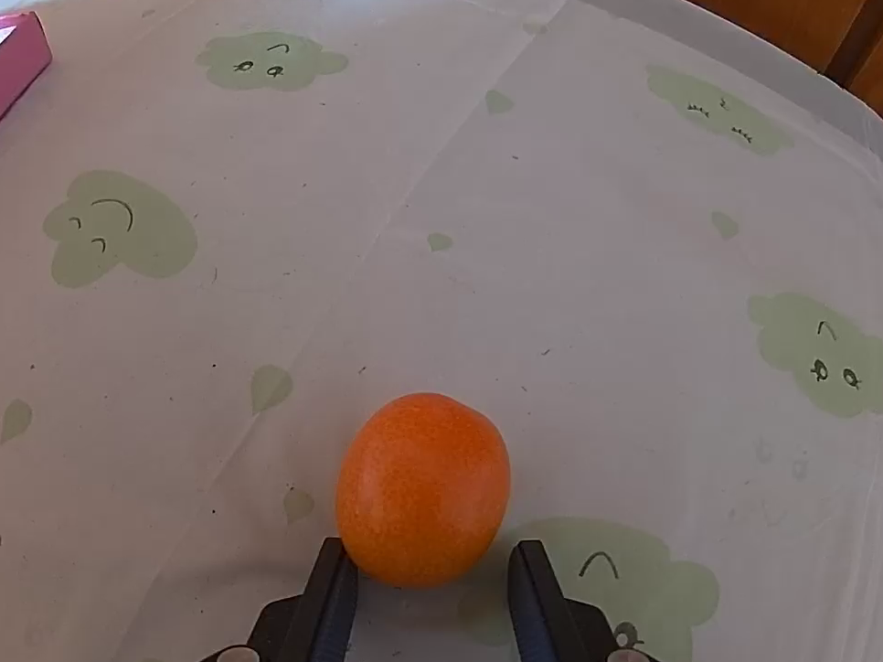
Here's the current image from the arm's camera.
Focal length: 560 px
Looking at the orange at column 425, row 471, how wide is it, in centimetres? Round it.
About 3 centimetres.

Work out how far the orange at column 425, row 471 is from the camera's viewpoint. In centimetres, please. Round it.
About 10 centimetres from the camera.

